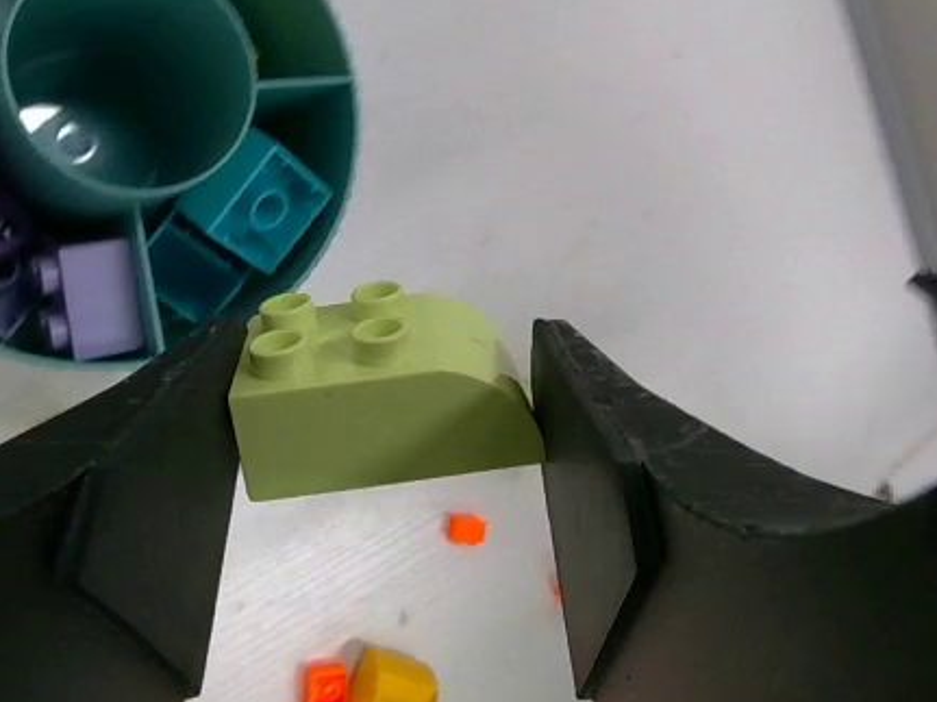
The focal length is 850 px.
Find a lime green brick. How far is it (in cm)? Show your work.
Position in the image: (388, 385)
Edges: (232, 403), (510, 365)
Span in the image = √((510 - 232)² + (403 - 365)²) = 281 px
Actual span ≈ 4.3 cm
Depth = focal length · actual span / span in the image = 850 · 4.3 / 281 = 13.0 cm
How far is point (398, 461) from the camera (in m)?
0.13
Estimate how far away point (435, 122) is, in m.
0.40
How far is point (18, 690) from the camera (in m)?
0.07
